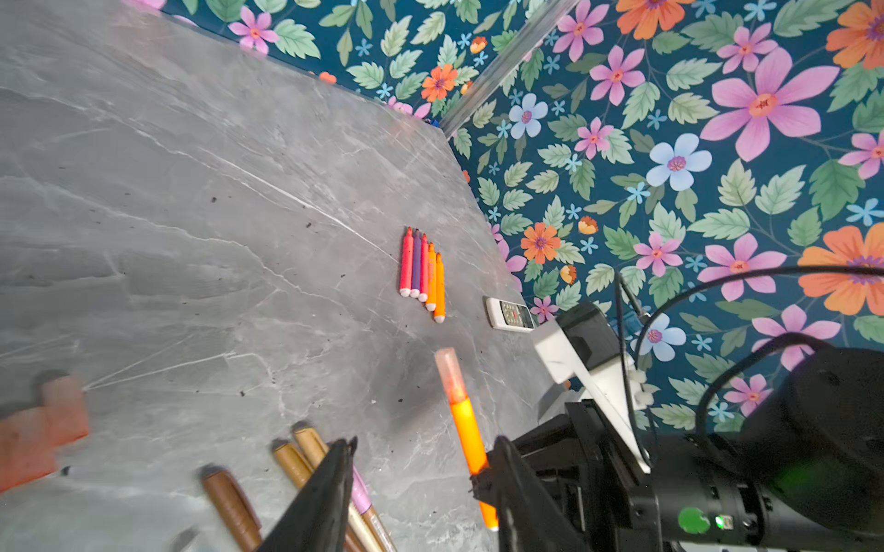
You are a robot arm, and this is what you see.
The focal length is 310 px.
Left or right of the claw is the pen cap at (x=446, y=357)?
Right
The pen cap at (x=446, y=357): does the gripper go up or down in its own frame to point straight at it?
Down
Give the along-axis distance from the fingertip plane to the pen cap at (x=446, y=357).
4.3 inches
